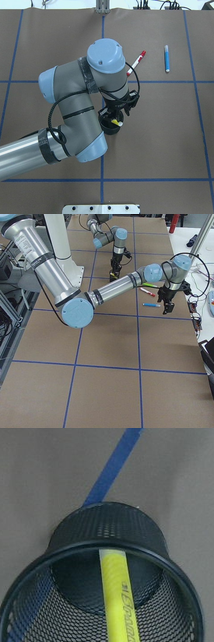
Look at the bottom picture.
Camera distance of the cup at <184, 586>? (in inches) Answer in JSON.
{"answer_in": 6.3}
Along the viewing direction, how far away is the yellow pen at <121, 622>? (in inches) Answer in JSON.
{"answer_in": 7.1}
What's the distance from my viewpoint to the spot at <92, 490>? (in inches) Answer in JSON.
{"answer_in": 9.5}
